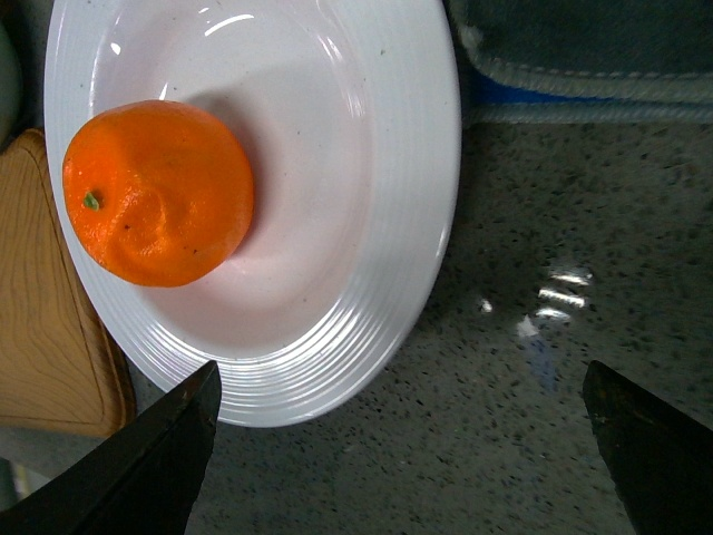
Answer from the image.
the wooden board at <65, 381> along-axis offset from the fingertips (m) = 0.155
fingertip-to-wooden board at <65, 381> lateral offset (m; use signs: + is right) = -0.216
the wooden board at <65, 381> vert. offset from the gripper's centerline, wrist cam (m; positive means down) = 0.154
